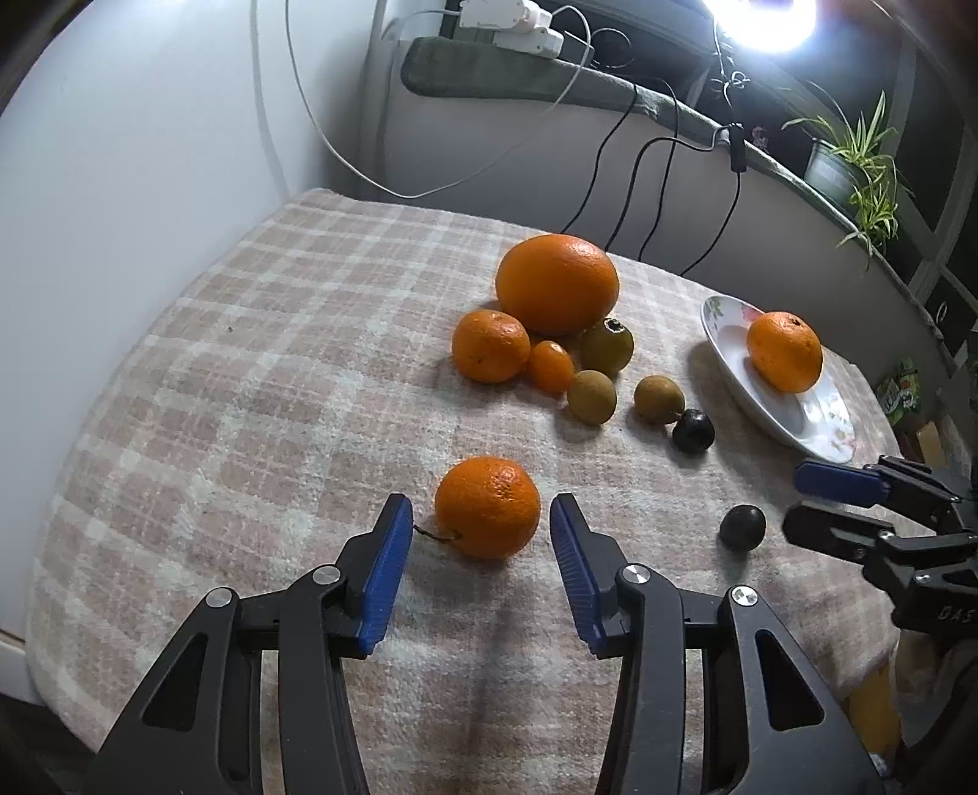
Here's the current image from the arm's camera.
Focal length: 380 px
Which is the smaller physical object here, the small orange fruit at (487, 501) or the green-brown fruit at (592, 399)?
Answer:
The green-brown fruit.
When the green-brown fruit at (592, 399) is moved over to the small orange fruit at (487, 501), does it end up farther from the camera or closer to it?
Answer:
Closer.
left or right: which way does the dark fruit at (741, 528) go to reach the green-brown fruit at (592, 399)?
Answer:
Left.
